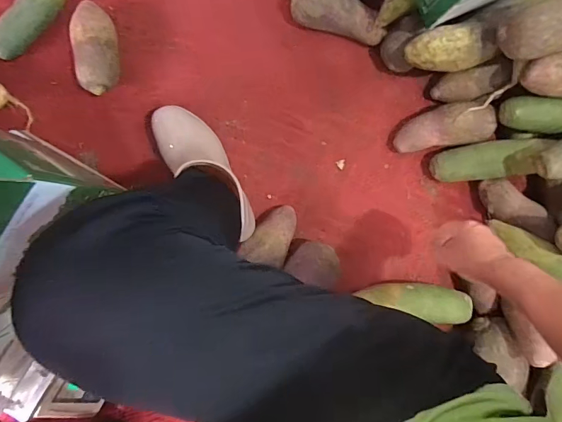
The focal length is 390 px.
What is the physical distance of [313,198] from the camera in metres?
0.69

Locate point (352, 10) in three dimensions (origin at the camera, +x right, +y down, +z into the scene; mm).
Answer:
(115, -324, 630)

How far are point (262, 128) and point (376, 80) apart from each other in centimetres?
21.2

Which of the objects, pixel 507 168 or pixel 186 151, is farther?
pixel 507 168

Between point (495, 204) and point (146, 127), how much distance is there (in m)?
0.60

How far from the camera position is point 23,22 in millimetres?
584

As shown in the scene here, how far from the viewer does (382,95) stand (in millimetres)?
680

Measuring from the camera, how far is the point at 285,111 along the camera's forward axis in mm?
687

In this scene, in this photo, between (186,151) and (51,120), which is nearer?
(186,151)

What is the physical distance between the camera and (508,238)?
2.062 ft

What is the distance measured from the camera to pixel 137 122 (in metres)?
0.65

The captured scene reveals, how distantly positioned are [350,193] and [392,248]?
12.2 centimetres

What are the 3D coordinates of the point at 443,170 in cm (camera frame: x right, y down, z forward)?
(27.3, -6.8, 66.7)

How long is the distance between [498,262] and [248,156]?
405mm

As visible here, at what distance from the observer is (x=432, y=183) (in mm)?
701

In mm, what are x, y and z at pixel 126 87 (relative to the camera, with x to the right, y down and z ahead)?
(-257, -206, 644)

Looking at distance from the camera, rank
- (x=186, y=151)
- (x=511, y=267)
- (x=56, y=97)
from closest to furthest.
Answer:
(x=511, y=267), (x=186, y=151), (x=56, y=97)

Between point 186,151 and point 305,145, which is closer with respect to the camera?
point 186,151

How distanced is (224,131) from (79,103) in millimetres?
243

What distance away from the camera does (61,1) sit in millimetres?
604

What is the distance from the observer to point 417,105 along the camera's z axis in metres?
0.70

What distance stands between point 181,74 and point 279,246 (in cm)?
34.1

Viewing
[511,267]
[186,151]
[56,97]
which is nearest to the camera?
[511,267]
